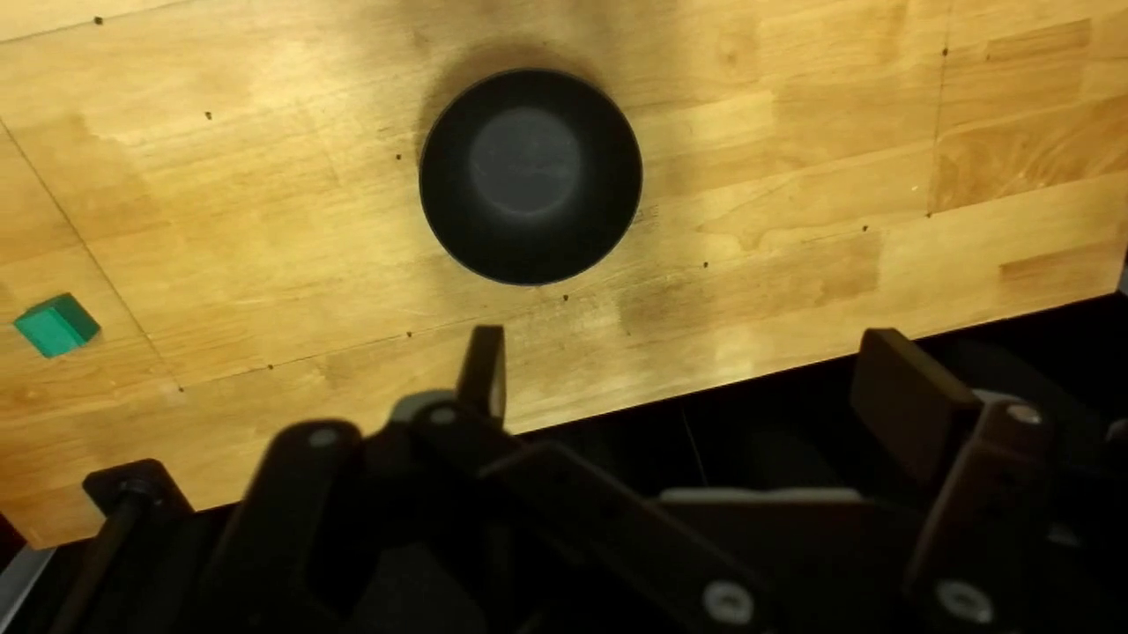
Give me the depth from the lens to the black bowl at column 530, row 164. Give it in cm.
52.3cm.

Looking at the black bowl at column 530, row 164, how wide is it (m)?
0.168m.

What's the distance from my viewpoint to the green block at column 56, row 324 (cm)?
52.6cm.

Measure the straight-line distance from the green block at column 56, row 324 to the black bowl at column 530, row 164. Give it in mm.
407mm.

